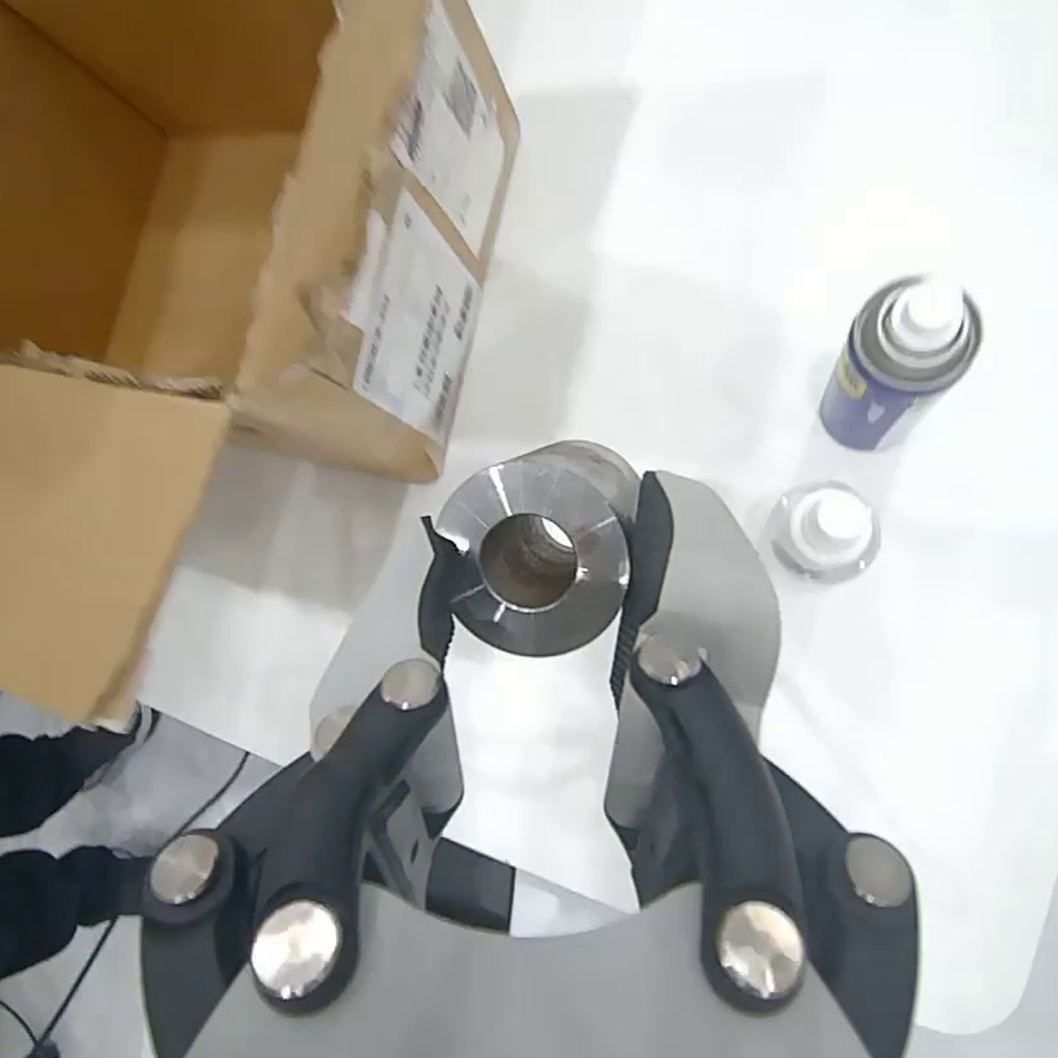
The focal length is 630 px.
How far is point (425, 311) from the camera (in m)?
0.322
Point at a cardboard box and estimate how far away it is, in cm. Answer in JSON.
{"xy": [80, 204], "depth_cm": 43.1}
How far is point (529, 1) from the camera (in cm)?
41.1
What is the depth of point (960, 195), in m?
0.315
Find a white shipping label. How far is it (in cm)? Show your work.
Pixel: (425, 299)
Edge pixels: (394, 415), (441, 232)
Apparent size = sqrt((441 - 394)**2 + (415 - 232)**2) = 189 px
True size ~ 9.8 cm
Distance from the camera = focal length * true size / apparent size = 630 * 9.8 / 189 = 32.7 cm
